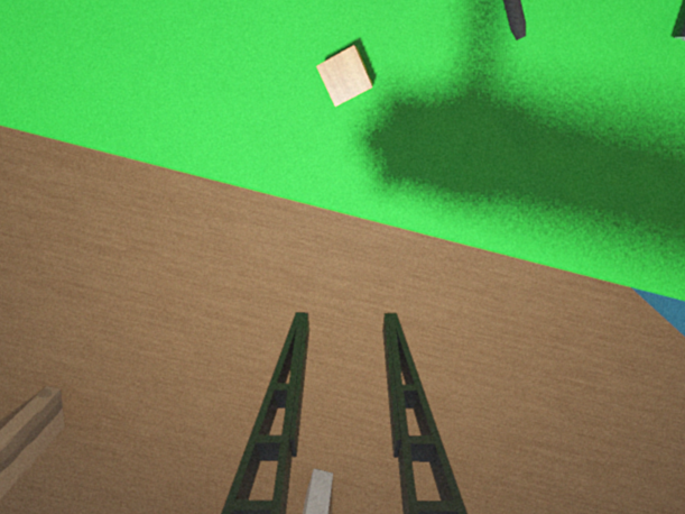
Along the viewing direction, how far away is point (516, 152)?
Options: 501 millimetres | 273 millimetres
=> 273 millimetres
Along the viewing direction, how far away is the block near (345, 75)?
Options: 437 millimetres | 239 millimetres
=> 239 millimetres
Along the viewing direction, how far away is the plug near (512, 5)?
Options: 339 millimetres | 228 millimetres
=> 228 millimetres
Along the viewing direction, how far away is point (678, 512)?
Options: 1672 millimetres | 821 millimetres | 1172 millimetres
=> 1672 millimetres
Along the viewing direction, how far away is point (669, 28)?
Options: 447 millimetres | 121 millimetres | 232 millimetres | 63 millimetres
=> 232 millimetres
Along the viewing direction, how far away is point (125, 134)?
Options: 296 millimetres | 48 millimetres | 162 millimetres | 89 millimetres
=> 296 millimetres
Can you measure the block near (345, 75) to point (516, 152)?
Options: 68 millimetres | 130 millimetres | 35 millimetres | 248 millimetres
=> 130 millimetres
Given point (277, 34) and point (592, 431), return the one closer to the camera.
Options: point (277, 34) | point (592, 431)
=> point (277, 34)
